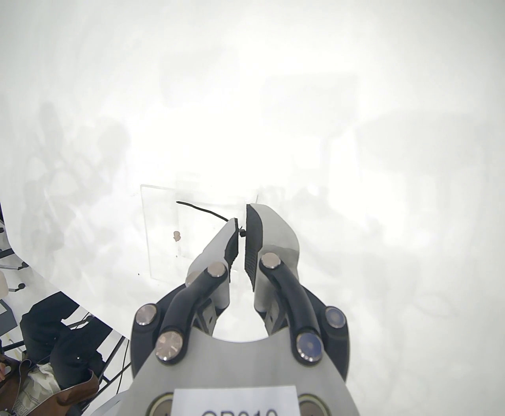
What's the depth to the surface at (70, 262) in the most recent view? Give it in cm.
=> about 28.7 cm
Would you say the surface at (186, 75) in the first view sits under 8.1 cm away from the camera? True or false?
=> false
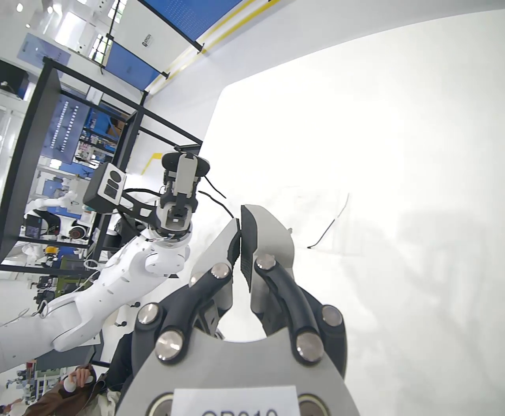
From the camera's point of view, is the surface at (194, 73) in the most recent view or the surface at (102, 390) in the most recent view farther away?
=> the surface at (194, 73) in the most recent view
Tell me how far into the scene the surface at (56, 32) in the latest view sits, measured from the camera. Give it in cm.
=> about 297.2 cm
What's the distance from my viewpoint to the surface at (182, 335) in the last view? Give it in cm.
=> about 6.1 cm
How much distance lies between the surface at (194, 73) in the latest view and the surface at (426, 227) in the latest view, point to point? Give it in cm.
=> about 322.5 cm
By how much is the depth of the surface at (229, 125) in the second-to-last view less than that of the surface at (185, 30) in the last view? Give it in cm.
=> 211.6 cm
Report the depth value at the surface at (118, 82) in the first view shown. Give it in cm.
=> about 18.2 cm
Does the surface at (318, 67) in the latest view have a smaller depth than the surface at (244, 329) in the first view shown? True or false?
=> false
